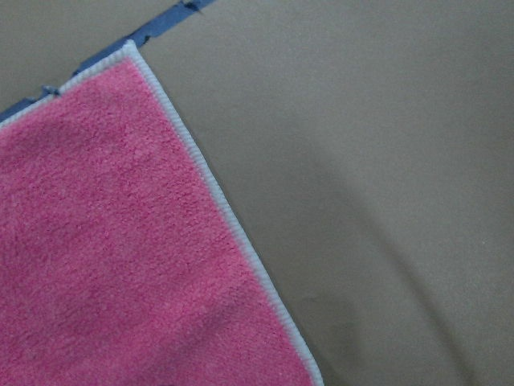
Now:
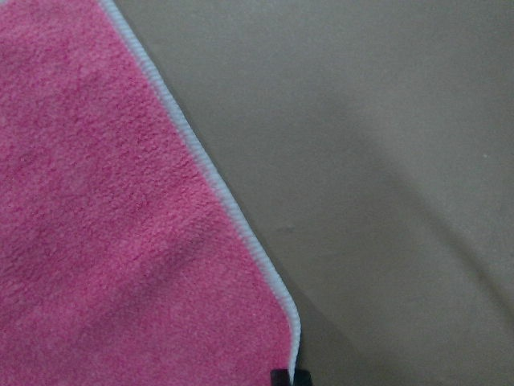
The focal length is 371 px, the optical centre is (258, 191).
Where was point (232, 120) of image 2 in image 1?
[266, 201]
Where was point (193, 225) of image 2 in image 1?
[229, 292]
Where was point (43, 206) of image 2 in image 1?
[96, 269]
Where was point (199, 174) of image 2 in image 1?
[236, 247]
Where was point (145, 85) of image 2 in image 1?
[191, 168]
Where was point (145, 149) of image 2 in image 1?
[189, 223]
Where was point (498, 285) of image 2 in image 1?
[492, 354]
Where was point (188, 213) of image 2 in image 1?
[225, 282]
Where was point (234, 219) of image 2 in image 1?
[265, 288]
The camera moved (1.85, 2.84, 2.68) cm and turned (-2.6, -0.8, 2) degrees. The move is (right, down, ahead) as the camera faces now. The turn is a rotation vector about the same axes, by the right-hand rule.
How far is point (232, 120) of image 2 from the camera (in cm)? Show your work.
Same point in image 1: (266, 201)
Lens distortion: small
Corrected for the turn = (266, 201) rotated by (2.6, 0.8, -2) degrees = (271, 184)
Parallax in y = 184 − 120 = 64 px
Pixels from centre = 184 − 191 = -7 px
Depth = (focal length × move down − pixels from centre × move ahead) / parallax = (371 × 2.84 − (-7) × 2.68) / 64 = (1053.64 − (-18.76)) / 64 = 1072.4 / 64 = 16.8 cm
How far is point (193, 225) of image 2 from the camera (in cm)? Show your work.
Same point in image 1: (229, 292)
Lens distortion: small
Corrected for the turn = (229, 292) rotated by (2.6, 0.8, -2) degrees = (238, 275)
Parallax in y = 275 − 225 = 50 px
Pixels from centre = 275 − 191 = 84 px
Depth = (focal length × move down − pixels from centre × move ahead) / parallax = (371 × 2.84 − 84 × 2.68) / 50 = (1053.64 − 225.12) / 50 = 828.52 / 50 = 16.6 cm
